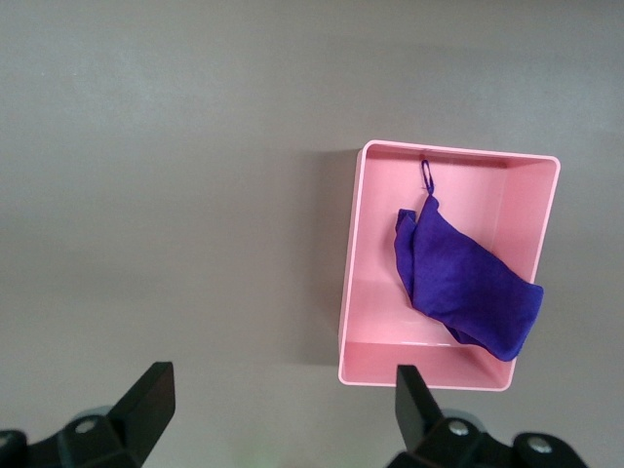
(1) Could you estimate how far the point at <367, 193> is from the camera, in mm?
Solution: 550 millimetres
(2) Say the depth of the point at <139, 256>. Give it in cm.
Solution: 55.8 centimetres
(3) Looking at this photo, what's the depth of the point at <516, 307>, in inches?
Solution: 19.1 inches
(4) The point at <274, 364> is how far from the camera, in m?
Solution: 0.607 metres
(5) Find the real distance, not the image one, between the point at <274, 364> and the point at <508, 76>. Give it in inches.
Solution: 21.7 inches
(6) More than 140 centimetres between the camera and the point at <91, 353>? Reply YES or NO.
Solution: NO
